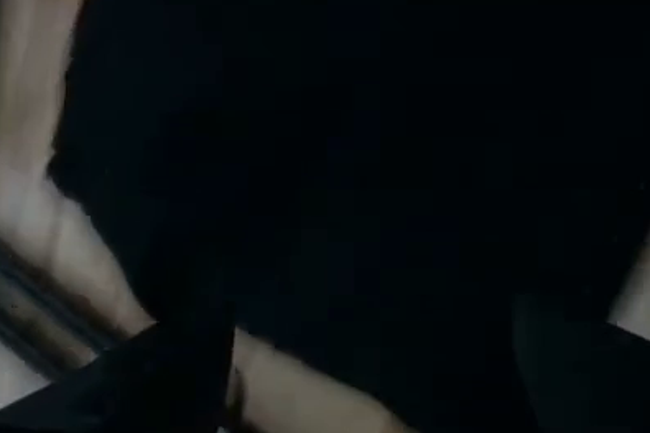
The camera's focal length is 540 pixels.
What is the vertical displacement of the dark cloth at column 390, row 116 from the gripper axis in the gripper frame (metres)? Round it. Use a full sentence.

In the gripper's frame, the dark cloth at column 390, row 116 sits relative to its pointing line, up or down, at 0.02 meters up.

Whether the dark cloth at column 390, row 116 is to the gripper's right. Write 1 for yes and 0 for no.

1

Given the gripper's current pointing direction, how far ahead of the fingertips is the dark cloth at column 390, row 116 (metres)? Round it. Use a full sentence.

Ignoring sideways offset, the dark cloth at column 390, row 116 is ahead of the fingertips along the gripper's pointing direction by 0.16 meters.

